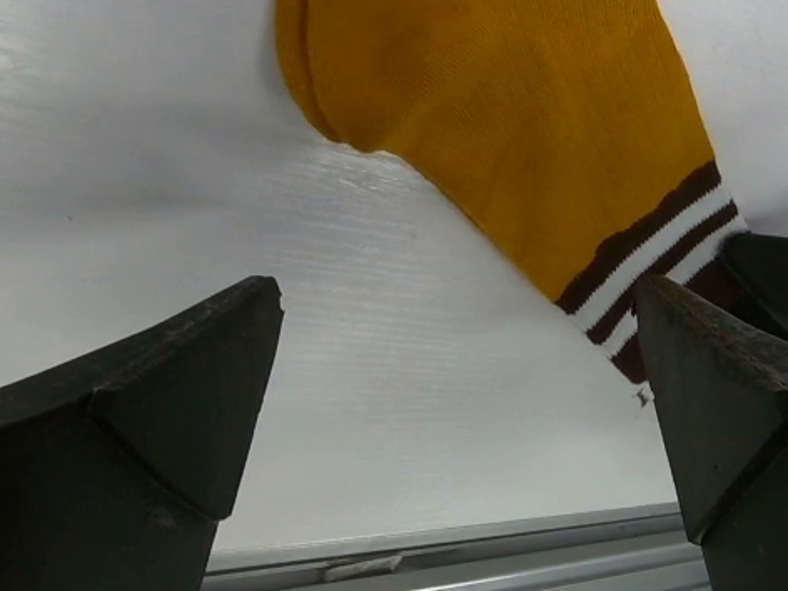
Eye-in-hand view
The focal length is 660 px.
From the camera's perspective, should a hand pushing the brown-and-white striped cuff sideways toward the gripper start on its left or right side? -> right
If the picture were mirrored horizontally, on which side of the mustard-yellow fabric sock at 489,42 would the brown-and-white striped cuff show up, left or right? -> left
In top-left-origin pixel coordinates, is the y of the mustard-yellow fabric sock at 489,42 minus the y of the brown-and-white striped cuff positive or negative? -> negative
